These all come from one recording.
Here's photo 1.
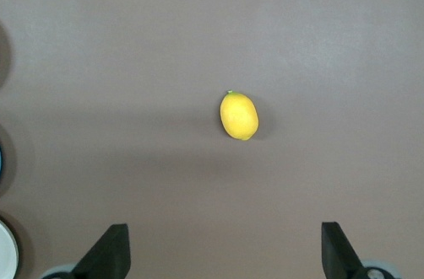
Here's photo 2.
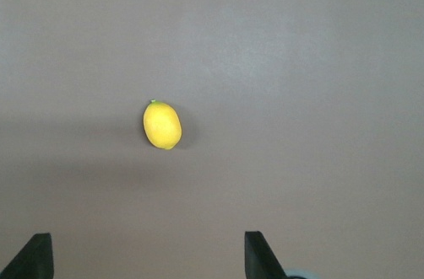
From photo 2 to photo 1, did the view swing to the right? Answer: no
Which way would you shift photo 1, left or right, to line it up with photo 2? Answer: left
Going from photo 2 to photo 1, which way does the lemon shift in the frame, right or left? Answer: right
